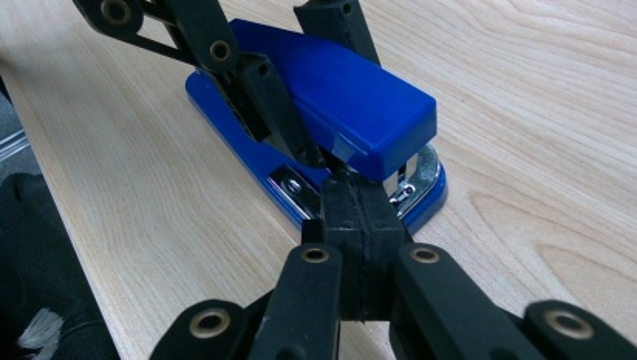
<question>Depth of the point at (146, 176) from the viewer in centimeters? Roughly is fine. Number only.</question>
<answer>16</answer>
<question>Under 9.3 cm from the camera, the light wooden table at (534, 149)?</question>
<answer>no</answer>
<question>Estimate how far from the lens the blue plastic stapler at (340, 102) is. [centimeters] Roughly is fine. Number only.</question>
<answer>9</answer>
